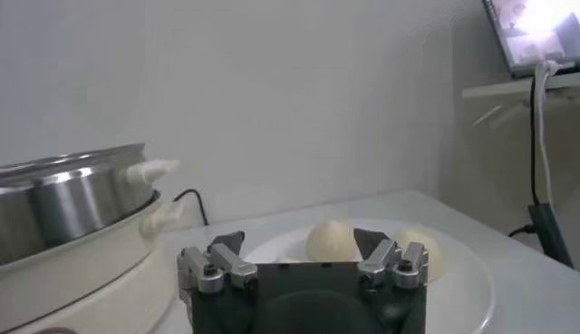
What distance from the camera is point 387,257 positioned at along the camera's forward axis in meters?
0.17

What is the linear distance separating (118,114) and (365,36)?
57.8cm

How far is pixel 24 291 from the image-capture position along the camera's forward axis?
26.3cm

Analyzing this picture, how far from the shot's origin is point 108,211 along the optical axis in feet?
1.02

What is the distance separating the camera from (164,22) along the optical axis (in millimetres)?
624

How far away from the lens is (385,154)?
73.7 centimetres

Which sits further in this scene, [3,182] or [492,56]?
[492,56]

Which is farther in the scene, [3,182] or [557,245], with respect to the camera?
[557,245]

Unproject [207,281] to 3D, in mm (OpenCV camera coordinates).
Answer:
(-40, 52, 140)

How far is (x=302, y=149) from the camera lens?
71.1cm

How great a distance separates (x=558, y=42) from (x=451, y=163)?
31.4 centimetres

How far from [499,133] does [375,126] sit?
0.33 metres

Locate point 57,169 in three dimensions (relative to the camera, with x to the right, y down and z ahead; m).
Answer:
(-0.222, -0.001, 0.280)

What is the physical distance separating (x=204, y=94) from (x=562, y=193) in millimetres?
908

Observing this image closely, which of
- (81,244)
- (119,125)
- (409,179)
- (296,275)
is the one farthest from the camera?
(409,179)

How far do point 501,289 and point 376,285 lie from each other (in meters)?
0.29

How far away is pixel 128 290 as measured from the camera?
33.1 centimetres

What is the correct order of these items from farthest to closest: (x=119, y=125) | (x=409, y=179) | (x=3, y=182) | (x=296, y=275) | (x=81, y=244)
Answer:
(x=409, y=179), (x=119, y=125), (x=81, y=244), (x=3, y=182), (x=296, y=275)

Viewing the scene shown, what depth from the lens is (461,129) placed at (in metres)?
0.74

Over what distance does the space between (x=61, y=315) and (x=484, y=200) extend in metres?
0.88

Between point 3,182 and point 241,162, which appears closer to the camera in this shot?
point 3,182

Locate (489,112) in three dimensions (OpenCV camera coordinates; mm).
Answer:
(383, -112, 581)

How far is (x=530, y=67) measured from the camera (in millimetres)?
570
